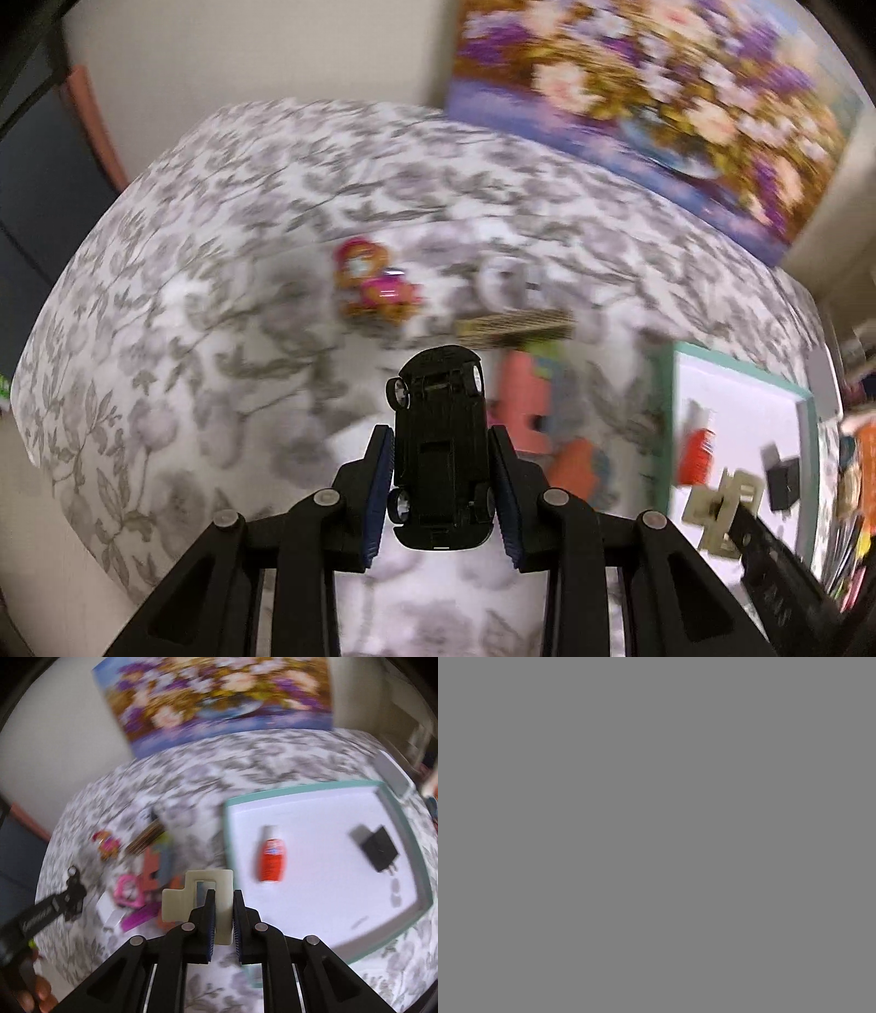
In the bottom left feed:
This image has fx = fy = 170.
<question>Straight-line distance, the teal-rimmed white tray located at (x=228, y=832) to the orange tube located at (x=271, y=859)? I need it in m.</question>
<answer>Approx. 0.060 meters.</answer>
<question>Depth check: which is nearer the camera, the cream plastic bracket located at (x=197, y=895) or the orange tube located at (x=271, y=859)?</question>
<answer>The cream plastic bracket.</answer>
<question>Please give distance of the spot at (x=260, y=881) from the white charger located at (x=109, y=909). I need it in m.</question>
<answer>Approx. 0.220 meters.</answer>
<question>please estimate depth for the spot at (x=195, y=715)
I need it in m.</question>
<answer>Approx. 0.326 meters.</answer>
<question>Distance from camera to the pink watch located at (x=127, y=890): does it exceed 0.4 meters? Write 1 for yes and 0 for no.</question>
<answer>0</answer>
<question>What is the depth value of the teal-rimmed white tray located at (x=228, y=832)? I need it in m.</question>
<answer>Approx. 0.202 meters.</answer>
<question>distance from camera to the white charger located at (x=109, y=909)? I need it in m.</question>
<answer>Approx. 0.199 meters.</answer>
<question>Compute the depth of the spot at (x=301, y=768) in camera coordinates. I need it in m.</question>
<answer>Approx. 0.259 meters.</answer>
